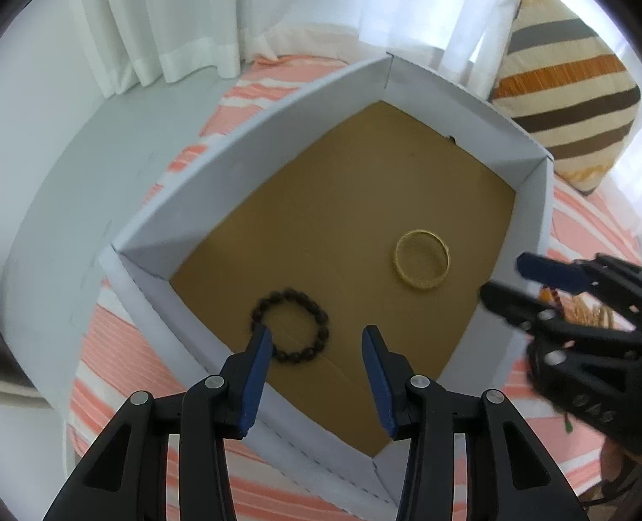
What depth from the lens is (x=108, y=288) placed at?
0.254m

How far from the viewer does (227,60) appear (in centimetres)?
39.6

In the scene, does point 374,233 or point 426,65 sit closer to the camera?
point 374,233

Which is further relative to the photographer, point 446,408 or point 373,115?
point 373,115

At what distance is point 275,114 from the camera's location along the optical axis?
0.246m

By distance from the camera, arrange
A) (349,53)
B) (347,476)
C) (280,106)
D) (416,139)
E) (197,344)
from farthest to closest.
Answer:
1. (349,53)
2. (416,139)
3. (280,106)
4. (197,344)
5. (347,476)

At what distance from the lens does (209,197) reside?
244mm

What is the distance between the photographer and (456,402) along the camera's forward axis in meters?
0.068

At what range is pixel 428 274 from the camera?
0.277 meters

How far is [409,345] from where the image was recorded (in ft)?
0.809

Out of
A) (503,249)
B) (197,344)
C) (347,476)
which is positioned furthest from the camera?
(503,249)

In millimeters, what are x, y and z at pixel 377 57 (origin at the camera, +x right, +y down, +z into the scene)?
(88, -312, 304)

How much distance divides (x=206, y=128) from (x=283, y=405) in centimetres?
40.8

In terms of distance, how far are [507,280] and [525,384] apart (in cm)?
15.7

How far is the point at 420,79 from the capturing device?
0.303m

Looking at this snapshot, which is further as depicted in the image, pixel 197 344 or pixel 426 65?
pixel 426 65

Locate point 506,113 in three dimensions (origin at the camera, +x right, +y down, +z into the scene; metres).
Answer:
(0.356, -0.285, 0.346)

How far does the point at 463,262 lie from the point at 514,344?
0.150 metres

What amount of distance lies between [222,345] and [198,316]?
0.132 ft

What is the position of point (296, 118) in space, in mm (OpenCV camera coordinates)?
(-28, -169, 275)

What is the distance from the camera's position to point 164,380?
218mm

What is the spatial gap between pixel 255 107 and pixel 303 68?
0.169m

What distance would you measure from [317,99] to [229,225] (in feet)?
0.618
